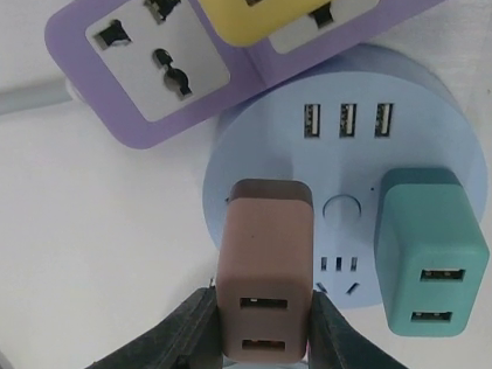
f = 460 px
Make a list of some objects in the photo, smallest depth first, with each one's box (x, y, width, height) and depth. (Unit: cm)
- teal usb charger: [375, 168, 115, 168], 13.5 cm
- round blue power strip: [203, 46, 284, 262], 15.6 cm

